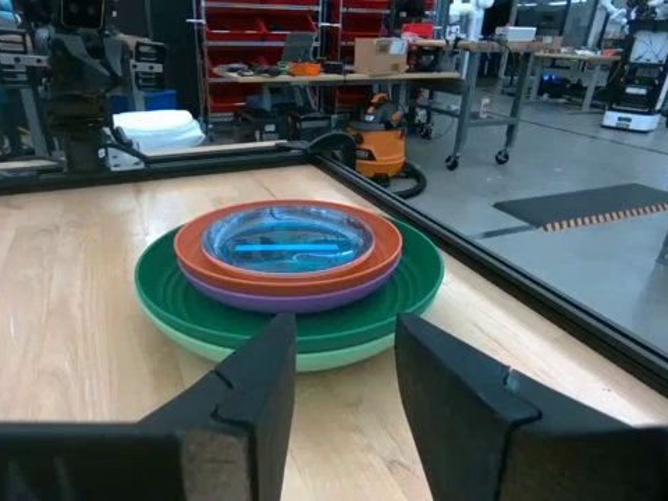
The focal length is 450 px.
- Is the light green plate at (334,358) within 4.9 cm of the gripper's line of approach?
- No.
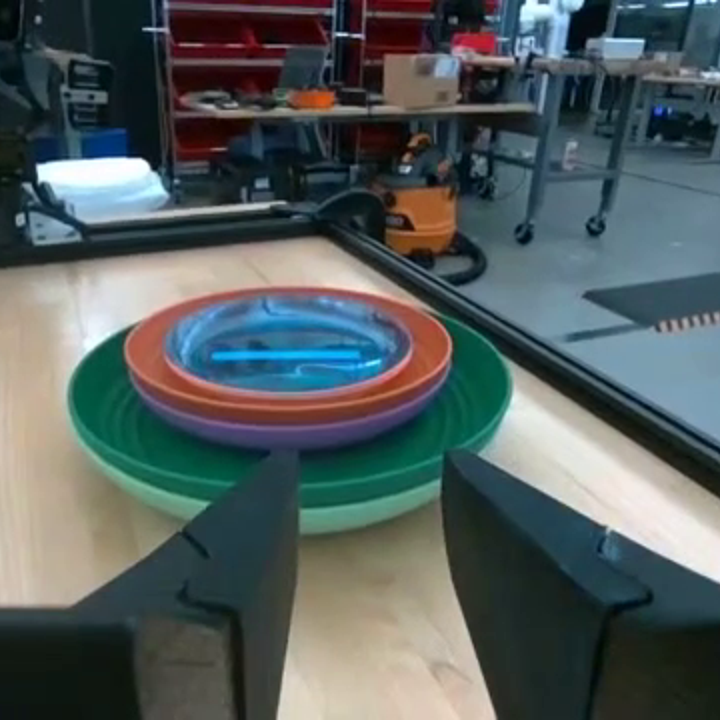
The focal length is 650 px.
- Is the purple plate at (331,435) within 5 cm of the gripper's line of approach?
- No.
